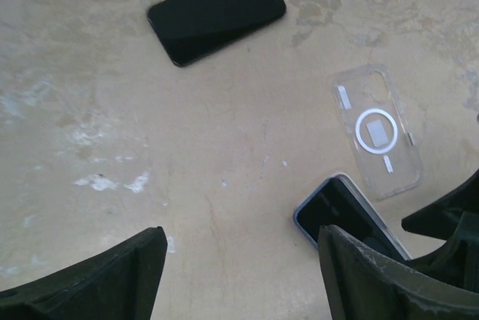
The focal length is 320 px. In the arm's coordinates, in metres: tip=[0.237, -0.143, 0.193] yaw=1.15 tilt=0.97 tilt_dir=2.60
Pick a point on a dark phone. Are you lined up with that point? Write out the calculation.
Dark phone: pixel (197, 26)
Going straight down, the gripper lands at: (218, 226)
Error right in the image: about -0.030 m
Error up in the image: about 0.214 m
Image right, in the arm's axes = (cos(yaw), sin(yaw)) = (cos(1.15), sin(1.15)) = (0.408, 0.913)
Image up, in the arm's axes = (-sin(yaw), cos(yaw)) = (-0.913, 0.408)
Move = error right * image right + error up * image up = -0.030 * (0.408, 0.913) + 0.214 * (-0.913, 0.408) = (-0.208, 0.060) m
Goal = tip + move = (0.237, -0.143) + (-0.208, 0.060) = (0.029, -0.083) m
Distance to move = sqrt((-0.208)^2 + 0.060^2) = 0.216 m
Lined up (within 0.02 m)? 0.216 >= 0.02, so no
